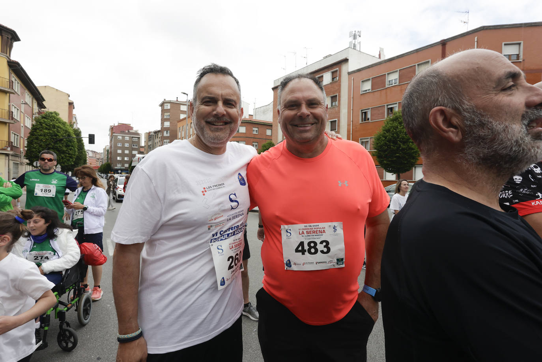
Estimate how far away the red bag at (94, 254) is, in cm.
367.8
